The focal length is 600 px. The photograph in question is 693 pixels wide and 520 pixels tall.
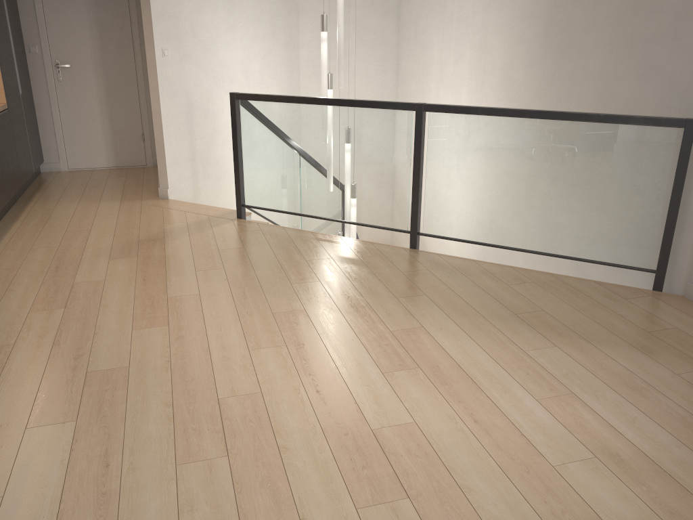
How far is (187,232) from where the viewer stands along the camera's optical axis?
4.57 meters

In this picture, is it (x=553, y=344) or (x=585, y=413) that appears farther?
(x=553, y=344)

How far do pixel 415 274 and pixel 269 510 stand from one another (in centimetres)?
213

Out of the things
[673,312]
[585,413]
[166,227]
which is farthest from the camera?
[166,227]

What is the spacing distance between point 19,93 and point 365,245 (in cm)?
384

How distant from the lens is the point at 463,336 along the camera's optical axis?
9.88 ft

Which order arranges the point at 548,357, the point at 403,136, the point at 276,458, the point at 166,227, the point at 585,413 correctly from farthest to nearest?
the point at 166,227
the point at 403,136
the point at 548,357
the point at 585,413
the point at 276,458

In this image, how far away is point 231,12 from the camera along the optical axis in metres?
5.81

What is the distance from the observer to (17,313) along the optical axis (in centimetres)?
323

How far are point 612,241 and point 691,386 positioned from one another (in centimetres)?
123

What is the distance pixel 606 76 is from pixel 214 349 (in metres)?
3.04

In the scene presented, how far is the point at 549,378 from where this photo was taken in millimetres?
2636

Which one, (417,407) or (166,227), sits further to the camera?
(166,227)

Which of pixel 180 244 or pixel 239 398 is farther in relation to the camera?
pixel 180 244

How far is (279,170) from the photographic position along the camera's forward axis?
4.62 m

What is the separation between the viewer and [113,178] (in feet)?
20.7

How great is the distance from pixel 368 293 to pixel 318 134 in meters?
1.44

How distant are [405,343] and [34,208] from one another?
12.6ft

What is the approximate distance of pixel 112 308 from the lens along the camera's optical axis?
3.29 metres

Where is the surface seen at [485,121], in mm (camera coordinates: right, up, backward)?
(872, 867, -3761)

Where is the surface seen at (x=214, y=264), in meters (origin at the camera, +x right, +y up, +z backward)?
(-0.87, -0.03, -3.94)

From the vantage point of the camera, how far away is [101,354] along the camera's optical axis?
2814 millimetres

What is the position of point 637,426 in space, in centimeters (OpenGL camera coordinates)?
(112, -64, -231)
